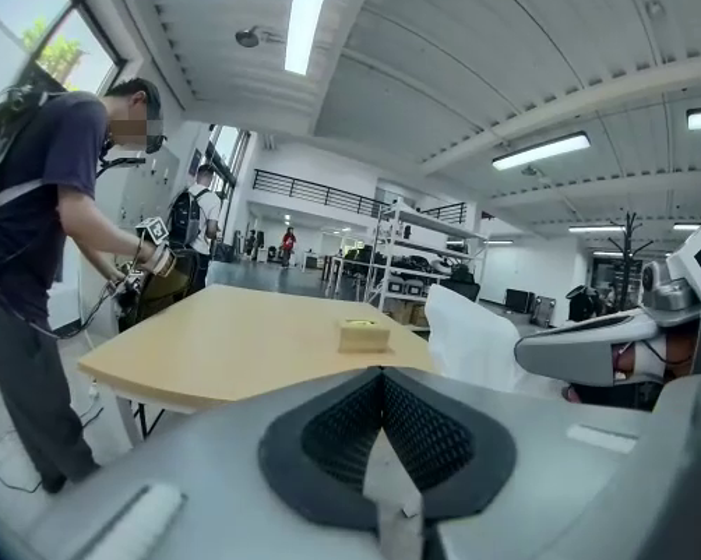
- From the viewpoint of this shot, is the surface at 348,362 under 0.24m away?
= No.
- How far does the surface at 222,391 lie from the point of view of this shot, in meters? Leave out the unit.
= 0.361
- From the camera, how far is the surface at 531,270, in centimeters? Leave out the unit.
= 445.7
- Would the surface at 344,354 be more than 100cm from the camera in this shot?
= No.
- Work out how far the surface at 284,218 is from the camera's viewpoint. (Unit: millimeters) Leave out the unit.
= 5182
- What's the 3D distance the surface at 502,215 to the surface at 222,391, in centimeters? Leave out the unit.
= 521.3
